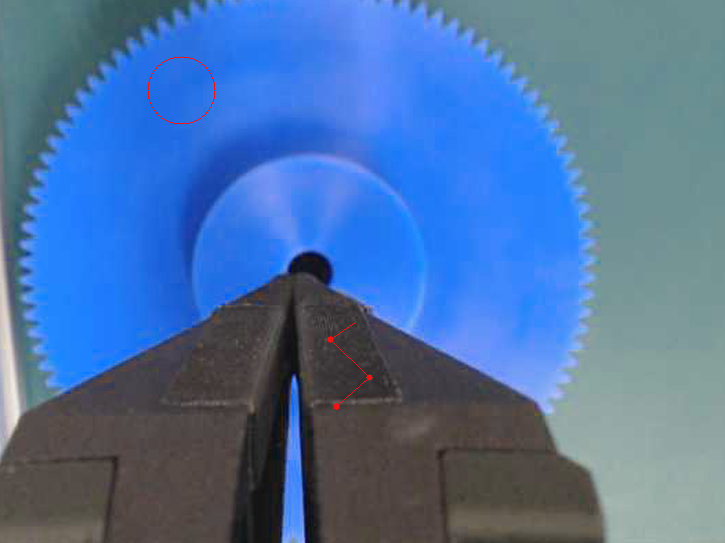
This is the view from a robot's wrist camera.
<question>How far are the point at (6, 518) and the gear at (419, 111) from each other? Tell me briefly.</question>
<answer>Looks like 7.3 inches.</answer>
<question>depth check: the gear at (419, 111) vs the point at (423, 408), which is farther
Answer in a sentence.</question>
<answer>The more distant is the gear at (419, 111).</answer>
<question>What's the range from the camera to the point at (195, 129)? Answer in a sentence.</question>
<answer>I'd say 9.4 inches.</answer>
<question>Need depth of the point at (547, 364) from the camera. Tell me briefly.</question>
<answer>Around 9.9 inches.</answer>
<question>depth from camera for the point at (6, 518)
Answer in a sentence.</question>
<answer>The camera is 3.0 inches from the point at (6, 518).</answer>
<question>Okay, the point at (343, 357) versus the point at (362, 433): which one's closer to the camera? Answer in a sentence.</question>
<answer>It looks like the point at (362, 433) is nearer.</answer>
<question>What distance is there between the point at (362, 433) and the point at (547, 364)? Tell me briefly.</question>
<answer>Roughly 6.6 inches in a straight line.</answer>
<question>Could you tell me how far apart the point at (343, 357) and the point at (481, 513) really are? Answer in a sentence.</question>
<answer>The distance is about 1.5 inches.</answer>
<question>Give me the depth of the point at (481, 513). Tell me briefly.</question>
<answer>Somewhere near 3.2 inches.</answer>
